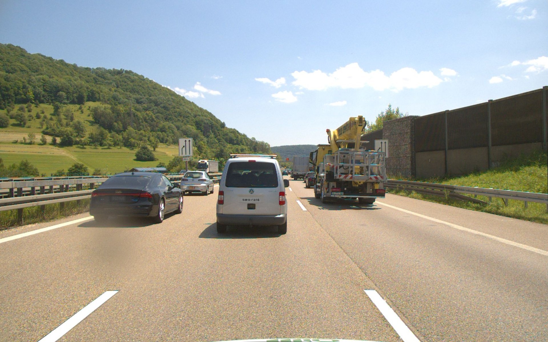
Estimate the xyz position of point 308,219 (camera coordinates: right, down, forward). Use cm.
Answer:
(97, 156, 1469)

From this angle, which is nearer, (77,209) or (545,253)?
(545,253)

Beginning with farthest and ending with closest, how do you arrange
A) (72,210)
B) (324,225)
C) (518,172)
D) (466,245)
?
(518,172), (72,210), (324,225), (466,245)

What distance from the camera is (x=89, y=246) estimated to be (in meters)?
9.22

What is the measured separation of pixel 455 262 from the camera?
309 inches

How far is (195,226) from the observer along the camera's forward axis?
41.5 feet

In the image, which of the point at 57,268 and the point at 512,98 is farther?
the point at 512,98

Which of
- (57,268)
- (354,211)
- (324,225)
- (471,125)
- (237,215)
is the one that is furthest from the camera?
(471,125)

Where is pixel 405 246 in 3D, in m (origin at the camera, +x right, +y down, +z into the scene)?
(2.63, 1.55, 9.54)

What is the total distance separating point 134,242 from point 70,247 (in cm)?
124

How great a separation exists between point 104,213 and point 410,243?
7.64 meters

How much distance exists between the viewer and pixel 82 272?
22.5ft

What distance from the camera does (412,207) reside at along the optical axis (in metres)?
19.7

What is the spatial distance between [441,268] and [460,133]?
27913mm

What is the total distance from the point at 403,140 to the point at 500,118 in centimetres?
1259

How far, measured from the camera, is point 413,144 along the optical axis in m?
39.9

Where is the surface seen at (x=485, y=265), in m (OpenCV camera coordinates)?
(3.45, 1.54, 7.69)

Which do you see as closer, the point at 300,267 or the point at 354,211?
the point at 300,267

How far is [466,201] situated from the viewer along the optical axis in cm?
2041

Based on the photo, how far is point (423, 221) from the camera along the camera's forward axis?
14232 millimetres

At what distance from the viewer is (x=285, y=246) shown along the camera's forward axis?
943cm

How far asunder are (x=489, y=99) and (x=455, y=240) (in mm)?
22410

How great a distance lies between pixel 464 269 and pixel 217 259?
4.08m
